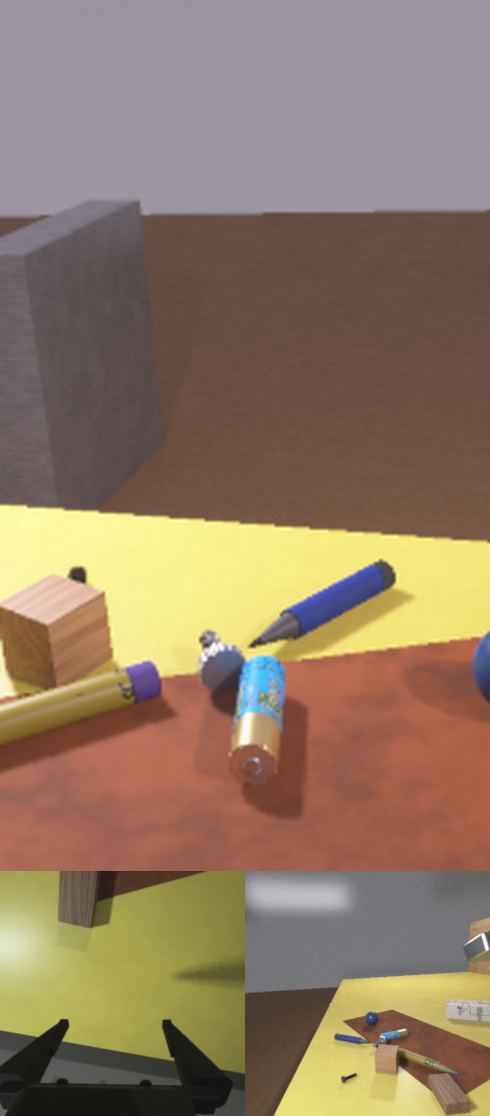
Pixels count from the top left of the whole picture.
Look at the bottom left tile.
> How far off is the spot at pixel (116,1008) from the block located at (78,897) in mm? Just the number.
138
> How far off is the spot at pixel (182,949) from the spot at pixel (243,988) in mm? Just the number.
98
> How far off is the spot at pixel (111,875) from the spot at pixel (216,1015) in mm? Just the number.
213
